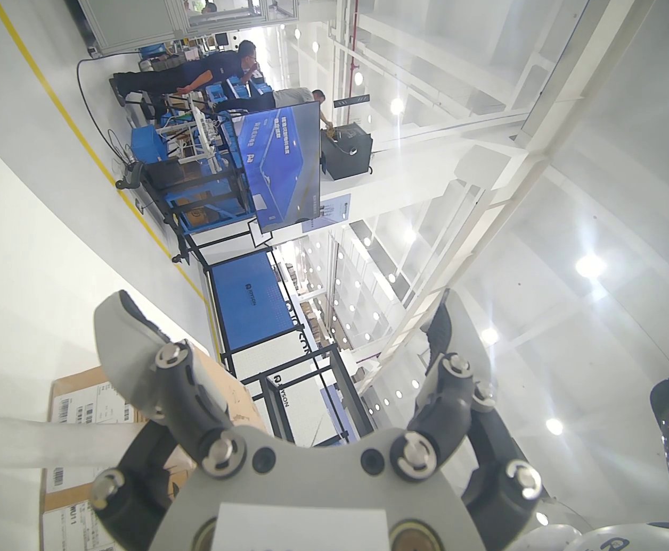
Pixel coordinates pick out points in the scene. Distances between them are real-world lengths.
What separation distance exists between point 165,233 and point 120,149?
0.898 metres

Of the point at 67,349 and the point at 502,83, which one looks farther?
the point at 502,83

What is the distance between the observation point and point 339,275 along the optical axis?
6625 mm

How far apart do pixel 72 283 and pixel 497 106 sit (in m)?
4.844

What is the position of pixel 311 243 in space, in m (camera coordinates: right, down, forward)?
(-0.541, -0.748, 5.950)

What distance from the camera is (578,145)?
126.70 inches

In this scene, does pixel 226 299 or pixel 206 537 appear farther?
pixel 226 299

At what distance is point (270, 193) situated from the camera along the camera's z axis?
2741 millimetres

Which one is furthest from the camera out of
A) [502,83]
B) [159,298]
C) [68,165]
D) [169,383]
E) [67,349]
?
[502,83]

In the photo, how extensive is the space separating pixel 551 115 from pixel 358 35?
3.505 m

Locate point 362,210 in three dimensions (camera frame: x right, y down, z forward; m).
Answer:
(0.458, -1.071, 4.245)

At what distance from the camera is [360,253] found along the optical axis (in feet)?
20.223

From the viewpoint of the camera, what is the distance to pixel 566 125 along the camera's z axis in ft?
10.630

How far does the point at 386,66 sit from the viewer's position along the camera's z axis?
426.9cm

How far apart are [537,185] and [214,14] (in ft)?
15.667

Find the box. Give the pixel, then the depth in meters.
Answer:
(75, 405), 0.245 meters

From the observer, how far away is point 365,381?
646.7cm

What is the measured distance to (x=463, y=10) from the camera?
3204 millimetres
